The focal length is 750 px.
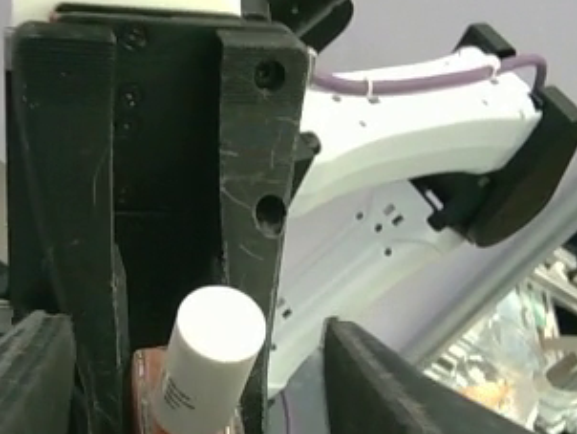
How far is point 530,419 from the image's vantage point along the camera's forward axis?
0.883 m

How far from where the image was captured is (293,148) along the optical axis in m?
0.182

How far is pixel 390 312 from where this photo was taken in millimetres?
912

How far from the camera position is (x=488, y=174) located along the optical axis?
1.598ft

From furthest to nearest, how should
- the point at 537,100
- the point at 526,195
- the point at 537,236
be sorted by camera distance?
1. the point at 537,236
2. the point at 526,195
3. the point at 537,100

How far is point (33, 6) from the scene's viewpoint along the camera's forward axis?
0.591 ft

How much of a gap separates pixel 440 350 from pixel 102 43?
80.7 cm

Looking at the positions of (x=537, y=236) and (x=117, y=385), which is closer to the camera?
(x=117, y=385)

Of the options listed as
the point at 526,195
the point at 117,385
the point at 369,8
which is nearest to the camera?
the point at 117,385

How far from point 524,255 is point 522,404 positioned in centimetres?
18.9

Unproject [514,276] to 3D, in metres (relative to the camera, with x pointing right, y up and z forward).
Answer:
(0.245, -0.065, 0.844)

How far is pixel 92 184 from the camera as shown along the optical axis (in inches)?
6.58

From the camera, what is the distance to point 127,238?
197mm

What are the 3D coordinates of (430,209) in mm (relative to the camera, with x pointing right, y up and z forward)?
(94, 5, 516)

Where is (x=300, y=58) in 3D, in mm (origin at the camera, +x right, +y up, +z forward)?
(3, 38, 181)

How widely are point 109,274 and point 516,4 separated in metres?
0.637

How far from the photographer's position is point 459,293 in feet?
2.902

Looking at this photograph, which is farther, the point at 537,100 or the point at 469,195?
the point at 469,195

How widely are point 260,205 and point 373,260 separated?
0.358 m

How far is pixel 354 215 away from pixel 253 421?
406mm

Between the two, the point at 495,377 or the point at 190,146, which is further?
the point at 495,377

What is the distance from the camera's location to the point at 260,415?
164mm

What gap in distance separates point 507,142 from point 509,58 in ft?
0.180
